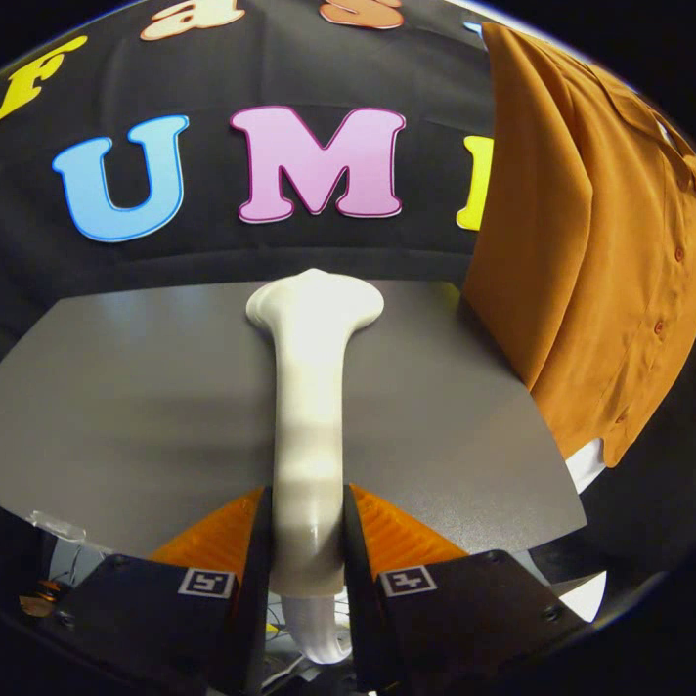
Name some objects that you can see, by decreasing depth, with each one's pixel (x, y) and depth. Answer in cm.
yellow letter: [469, 217], 66.3 cm
pink letter M: [279, 142], 50.1 cm
blue letter U: [81, 168], 43.3 cm

